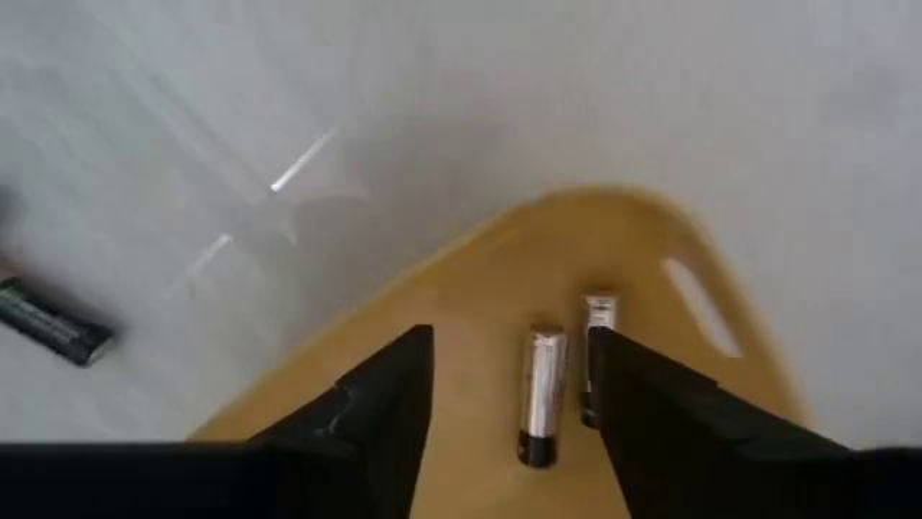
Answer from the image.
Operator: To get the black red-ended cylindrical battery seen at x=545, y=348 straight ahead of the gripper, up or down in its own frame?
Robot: Go down.
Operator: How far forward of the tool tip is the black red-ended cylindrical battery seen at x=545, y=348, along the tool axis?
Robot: Looks like 38 millimeters.
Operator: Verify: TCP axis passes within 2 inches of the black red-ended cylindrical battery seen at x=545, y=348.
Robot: Yes
